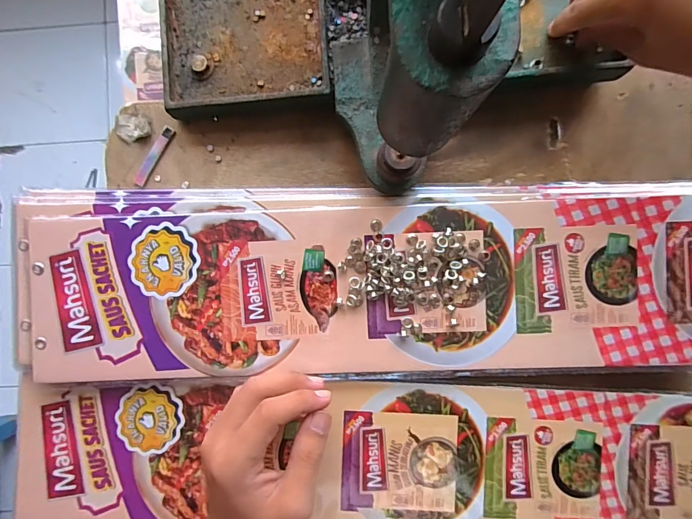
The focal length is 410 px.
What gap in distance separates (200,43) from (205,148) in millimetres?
84

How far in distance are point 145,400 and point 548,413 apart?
32.0 centimetres

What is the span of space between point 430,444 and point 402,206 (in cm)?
19.1

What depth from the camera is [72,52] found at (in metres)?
1.164

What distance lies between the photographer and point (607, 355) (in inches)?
12.56

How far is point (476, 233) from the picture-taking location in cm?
31.3

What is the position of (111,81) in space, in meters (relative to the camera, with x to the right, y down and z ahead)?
(-0.692, -0.524, 1.145)

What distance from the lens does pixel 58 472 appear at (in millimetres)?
323

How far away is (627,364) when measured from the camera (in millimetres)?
319

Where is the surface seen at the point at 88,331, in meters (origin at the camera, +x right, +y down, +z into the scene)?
(-0.202, 0.056, 0.308)

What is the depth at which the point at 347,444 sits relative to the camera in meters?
0.328

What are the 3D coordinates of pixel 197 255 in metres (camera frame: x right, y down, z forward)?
(-0.115, -0.004, 0.309)

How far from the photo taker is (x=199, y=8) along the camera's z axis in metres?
0.321

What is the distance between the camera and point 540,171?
0.334 meters

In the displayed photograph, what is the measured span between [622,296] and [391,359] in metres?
0.178

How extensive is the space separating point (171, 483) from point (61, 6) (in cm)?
140.0

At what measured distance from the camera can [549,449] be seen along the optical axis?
13.12 inches

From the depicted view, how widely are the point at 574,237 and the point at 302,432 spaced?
0.795ft
